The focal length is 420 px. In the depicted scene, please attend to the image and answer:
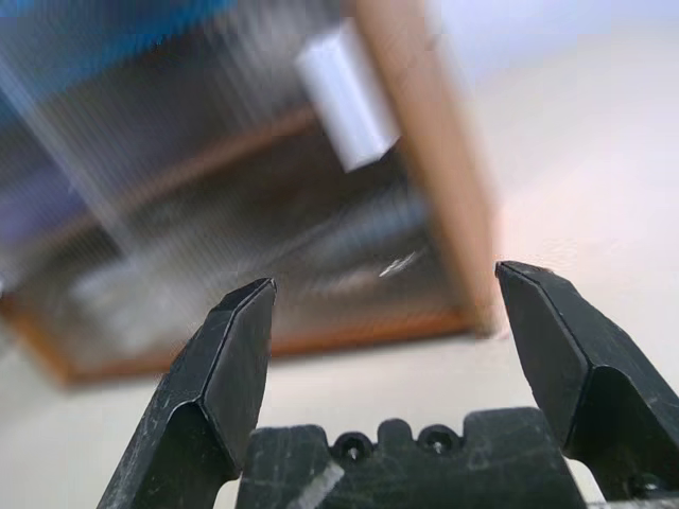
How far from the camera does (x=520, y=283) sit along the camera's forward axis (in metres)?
0.092

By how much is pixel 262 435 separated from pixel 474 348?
0.181 meters

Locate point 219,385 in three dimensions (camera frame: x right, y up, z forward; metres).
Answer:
(-0.020, -0.022, 0.070)

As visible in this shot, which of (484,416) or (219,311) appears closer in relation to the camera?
(484,416)

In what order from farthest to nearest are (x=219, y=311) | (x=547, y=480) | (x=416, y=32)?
(x=416, y=32) > (x=219, y=311) > (x=547, y=480)

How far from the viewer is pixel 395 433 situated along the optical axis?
6.3 cm

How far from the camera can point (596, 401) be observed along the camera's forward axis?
0.067m

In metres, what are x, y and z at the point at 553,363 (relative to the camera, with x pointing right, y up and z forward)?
(0.040, -0.020, 0.076)

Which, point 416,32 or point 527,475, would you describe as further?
point 416,32

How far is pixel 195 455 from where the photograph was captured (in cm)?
6.6

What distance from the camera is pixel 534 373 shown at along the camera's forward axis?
85mm

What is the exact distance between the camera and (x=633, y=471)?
0.200 ft

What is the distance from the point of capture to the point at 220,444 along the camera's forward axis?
70mm

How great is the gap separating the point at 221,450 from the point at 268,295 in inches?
1.62

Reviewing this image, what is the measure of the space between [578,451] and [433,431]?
0.097 ft

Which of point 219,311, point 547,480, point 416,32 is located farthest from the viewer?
point 416,32

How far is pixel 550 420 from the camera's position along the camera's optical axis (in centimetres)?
7.8

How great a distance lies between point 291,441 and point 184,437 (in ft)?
0.057

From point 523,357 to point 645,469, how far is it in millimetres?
34

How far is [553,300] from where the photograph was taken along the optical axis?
7.9 cm

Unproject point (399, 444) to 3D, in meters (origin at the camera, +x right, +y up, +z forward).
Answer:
(0.009, -0.028, 0.061)

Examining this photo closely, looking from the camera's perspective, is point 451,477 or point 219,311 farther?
point 219,311

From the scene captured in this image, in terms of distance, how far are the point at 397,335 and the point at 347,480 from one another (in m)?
0.204
